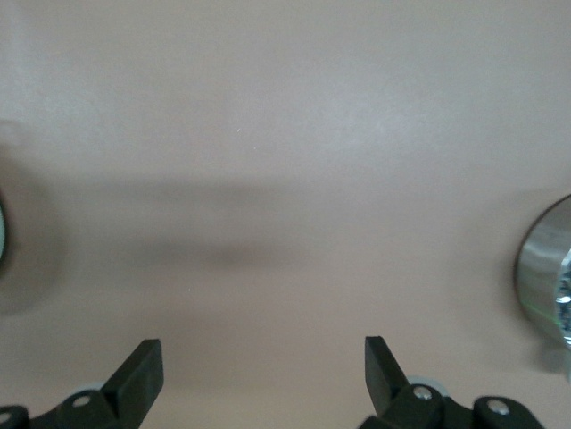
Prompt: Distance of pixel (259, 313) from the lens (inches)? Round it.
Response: 20 inches

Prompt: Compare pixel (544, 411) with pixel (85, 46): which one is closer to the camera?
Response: pixel (85, 46)

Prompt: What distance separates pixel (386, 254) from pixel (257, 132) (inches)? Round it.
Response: 10 inches

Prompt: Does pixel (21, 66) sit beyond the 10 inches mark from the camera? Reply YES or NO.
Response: YES

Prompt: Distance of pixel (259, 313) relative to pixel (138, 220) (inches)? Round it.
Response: 8 inches

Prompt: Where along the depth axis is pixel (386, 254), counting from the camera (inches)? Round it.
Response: 19 inches

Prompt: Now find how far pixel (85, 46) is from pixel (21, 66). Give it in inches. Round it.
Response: 3 inches

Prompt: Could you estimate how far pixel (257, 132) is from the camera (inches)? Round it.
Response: 18 inches

